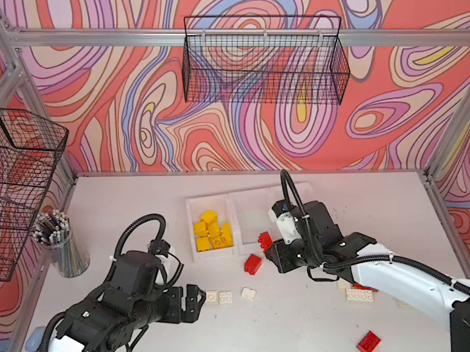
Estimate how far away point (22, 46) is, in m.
0.933
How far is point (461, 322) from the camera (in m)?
0.458
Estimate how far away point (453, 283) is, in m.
0.498
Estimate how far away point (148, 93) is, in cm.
107.6
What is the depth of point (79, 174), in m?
1.267
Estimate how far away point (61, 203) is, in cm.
122.0
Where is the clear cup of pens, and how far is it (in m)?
(52, 230), 0.886 m
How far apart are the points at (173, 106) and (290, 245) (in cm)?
57.4
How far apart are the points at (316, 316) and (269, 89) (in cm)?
63.2
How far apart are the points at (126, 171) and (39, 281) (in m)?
0.442
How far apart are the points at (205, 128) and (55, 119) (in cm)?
44.3
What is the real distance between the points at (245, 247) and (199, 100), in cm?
44.6
